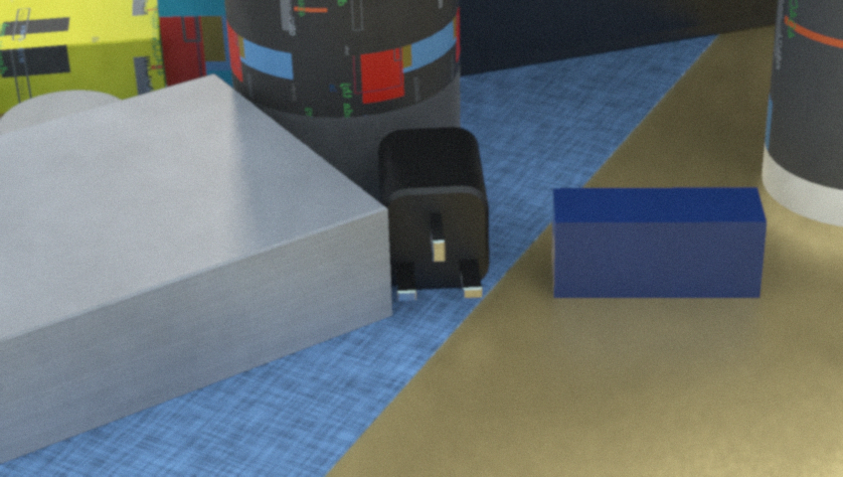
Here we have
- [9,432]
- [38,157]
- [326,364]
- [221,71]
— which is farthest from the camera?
[221,71]

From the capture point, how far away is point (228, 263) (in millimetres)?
510

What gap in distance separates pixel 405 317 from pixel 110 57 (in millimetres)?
209

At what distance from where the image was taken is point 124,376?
1.663ft

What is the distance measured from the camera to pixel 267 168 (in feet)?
1.839

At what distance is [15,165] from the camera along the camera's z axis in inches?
22.33

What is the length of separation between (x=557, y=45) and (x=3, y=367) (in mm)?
325

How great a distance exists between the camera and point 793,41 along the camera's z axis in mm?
586

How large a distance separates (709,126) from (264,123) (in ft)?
0.635

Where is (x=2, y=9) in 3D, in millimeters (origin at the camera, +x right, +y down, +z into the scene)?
(-183, -100, 720)

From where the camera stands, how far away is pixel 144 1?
2.373ft

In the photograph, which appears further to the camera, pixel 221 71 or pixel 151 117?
pixel 221 71

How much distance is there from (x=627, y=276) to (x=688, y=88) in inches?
6.59

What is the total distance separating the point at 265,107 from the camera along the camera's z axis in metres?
0.609

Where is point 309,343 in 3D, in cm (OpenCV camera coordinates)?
(-3.7, 3.5, 54.3)

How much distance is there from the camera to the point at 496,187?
63.3 centimetres

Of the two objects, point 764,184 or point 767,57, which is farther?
point 767,57
